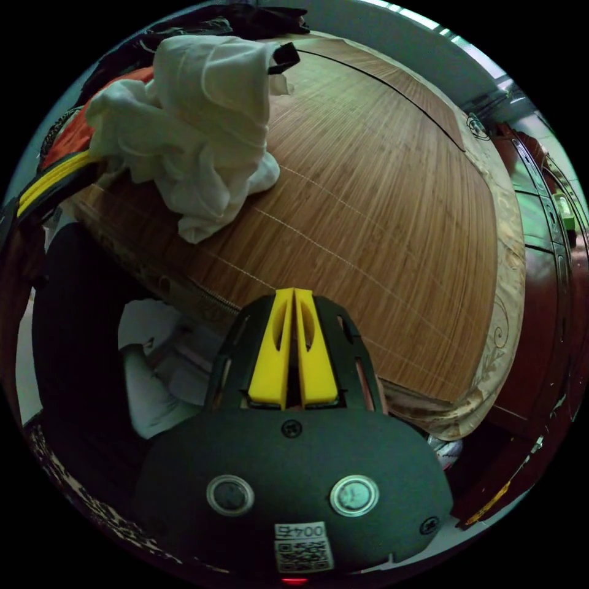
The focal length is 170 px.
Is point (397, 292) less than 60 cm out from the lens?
yes
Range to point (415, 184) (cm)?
Estimated at 26.6 cm.
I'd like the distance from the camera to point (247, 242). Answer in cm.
Maybe 21.5 cm.
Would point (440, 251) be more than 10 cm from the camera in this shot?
yes
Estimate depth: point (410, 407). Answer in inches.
14.4 in, roughly.
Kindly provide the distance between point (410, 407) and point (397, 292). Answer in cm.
Approximately 37.1 cm.
